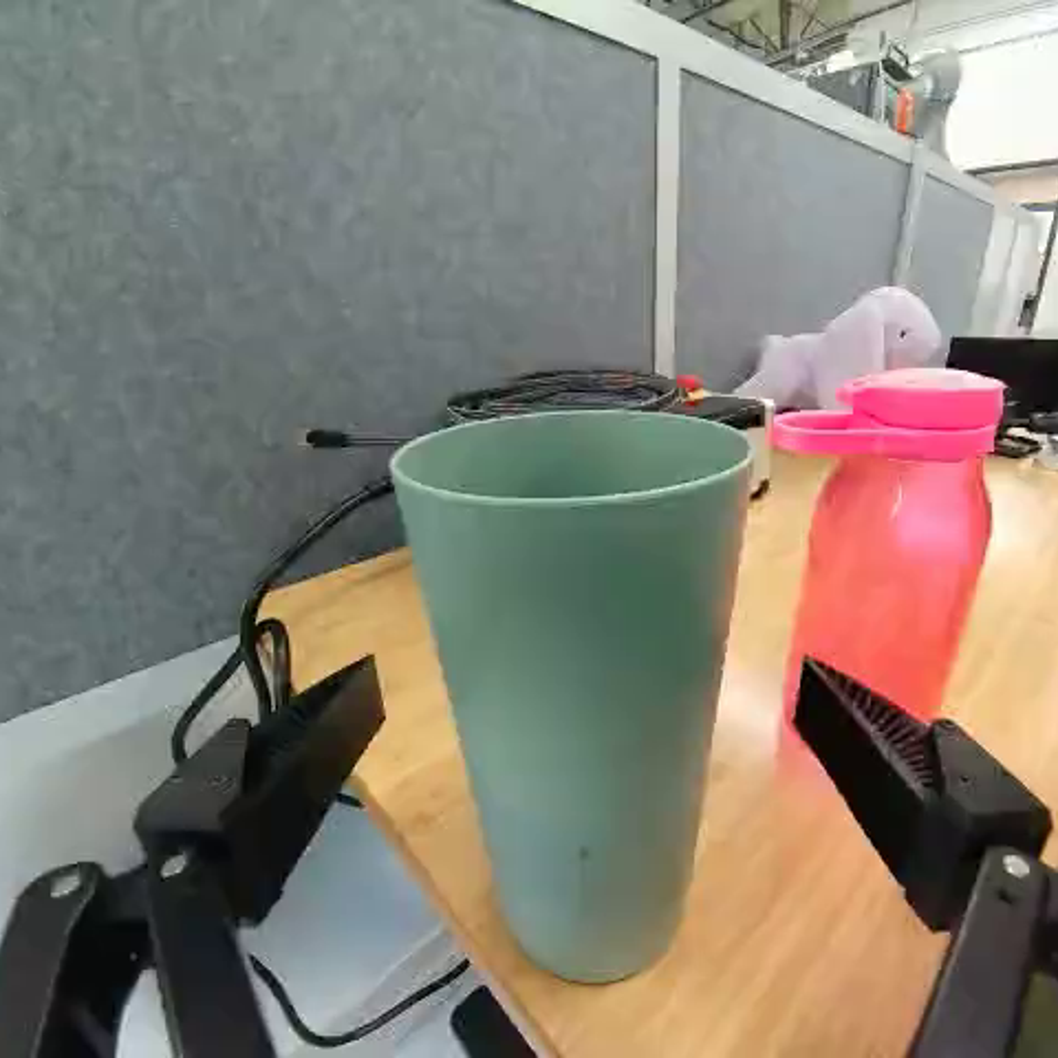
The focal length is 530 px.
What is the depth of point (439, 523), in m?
0.102
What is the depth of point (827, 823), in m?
0.212
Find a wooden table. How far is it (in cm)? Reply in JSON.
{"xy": [814, 946], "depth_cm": 17.0}
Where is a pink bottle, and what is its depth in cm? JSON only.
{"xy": [898, 543], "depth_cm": 19.6}
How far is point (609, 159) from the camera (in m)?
0.564
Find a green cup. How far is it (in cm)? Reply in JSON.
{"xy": [580, 664], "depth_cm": 10.8}
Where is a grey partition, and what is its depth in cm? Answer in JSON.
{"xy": [263, 287], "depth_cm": 38.4}
